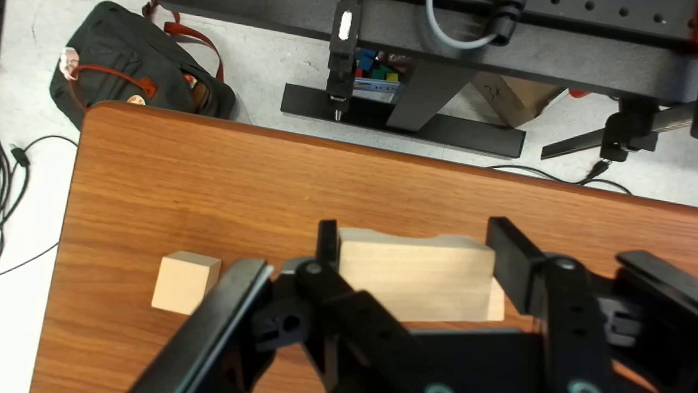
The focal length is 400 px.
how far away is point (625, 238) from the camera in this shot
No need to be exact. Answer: About 26 cm.
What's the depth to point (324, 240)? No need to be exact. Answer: About 14 cm.
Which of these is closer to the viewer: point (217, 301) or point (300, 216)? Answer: Point (217, 301).
